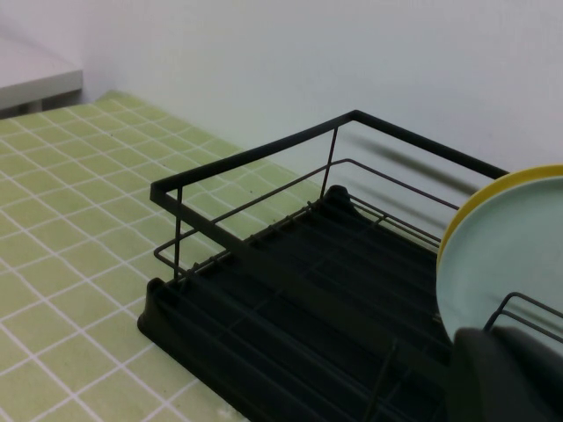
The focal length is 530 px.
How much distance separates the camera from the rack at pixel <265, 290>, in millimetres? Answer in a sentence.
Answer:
The rack at pixel <265, 290> appears at a camera distance of 499 mm.
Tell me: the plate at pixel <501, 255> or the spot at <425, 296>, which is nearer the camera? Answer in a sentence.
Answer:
Looking at the plate at pixel <501, 255> and the spot at <425, 296>, what sits nearer the lens is the plate at pixel <501, 255>.
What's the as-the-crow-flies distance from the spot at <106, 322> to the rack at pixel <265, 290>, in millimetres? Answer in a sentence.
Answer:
From the spot at <106, 322> to the rack at pixel <265, 290> it is 143 mm.
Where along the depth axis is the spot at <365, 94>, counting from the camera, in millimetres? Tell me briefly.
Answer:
The depth at the spot at <365, 94> is 607 mm.
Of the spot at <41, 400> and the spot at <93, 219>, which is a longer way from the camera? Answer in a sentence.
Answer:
When the spot at <41, 400> and the spot at <93, 219> are compared by camera distance, the farther is the spot at <93, 219>.
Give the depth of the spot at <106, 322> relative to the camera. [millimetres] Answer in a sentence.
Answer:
The camera is separated from the spot at <106, 322> by 435 mm.
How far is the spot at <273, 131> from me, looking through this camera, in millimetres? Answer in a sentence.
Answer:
The photo places the spot at <273, 131> at a depth of 711 mm.
